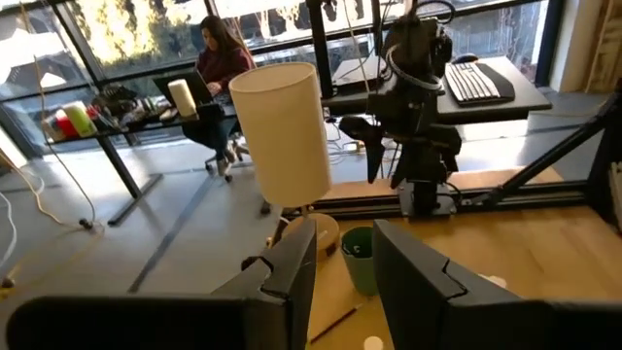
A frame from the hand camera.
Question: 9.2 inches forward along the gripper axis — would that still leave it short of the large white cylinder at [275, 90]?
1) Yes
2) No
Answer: 1

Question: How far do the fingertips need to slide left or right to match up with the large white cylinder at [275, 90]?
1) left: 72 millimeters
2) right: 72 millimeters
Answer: 1

